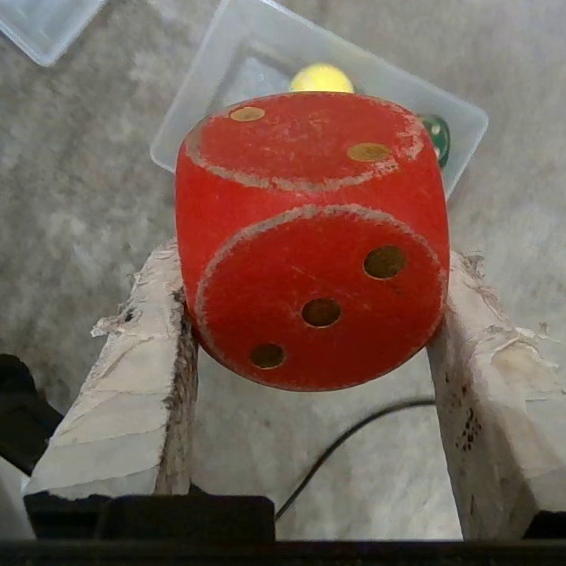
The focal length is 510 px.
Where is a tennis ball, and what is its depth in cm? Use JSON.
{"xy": [319, 77], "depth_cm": 47.8}
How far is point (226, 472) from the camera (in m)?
0.571
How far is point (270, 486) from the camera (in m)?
0.568
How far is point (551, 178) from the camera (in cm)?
52.3
